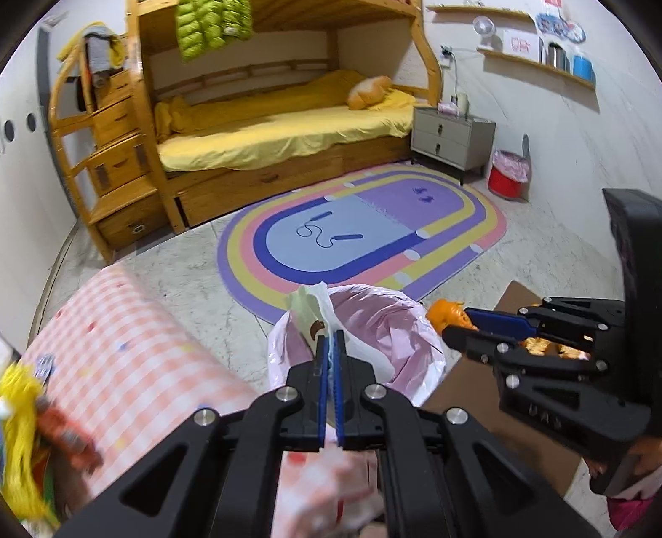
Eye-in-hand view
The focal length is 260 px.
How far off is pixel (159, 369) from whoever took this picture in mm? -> 195
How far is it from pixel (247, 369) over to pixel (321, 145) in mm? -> 1148
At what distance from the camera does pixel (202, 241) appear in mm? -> 1077
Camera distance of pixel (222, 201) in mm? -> 1183
